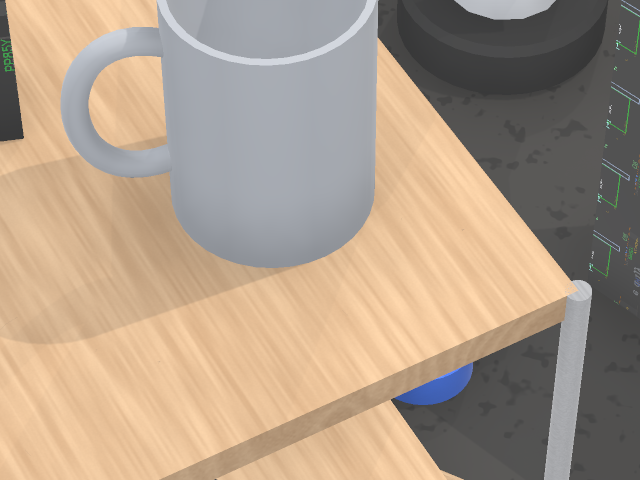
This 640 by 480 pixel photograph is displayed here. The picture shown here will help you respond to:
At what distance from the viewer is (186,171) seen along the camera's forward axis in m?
0.91

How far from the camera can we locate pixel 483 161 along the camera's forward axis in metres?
1.27

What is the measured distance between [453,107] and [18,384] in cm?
45.3

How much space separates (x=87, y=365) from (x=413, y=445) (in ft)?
0.91

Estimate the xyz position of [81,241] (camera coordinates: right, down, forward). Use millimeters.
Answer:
(-87, 1, 934)

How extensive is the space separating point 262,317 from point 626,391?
0.32 m

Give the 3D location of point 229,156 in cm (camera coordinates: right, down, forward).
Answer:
(-3.1, -2.9, 88.3)

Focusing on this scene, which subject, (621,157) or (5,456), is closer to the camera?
(5,456)

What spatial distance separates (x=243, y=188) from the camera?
35.19 inches

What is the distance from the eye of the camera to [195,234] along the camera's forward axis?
0.93 meters

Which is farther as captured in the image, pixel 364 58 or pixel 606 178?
pixel 606 178

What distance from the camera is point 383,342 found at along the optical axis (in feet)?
2.96

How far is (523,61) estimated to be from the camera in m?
1.28

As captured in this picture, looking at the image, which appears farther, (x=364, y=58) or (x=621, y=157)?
(x=621, y=157)

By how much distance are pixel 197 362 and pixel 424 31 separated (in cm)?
42.7

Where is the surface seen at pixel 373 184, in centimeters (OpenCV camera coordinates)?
(2.0, -2.0, 93.7)

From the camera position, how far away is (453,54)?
128.2cm

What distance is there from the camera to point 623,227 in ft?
3.84

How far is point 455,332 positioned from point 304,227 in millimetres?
65

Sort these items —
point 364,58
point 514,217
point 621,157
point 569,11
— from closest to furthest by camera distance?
point 364,58 < point 514,217 < point 621,157 < point 569,11

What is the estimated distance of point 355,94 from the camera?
877mm

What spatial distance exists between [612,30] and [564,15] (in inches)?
2.01

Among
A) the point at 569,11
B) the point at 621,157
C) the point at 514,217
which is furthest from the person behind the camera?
the point at 569,11
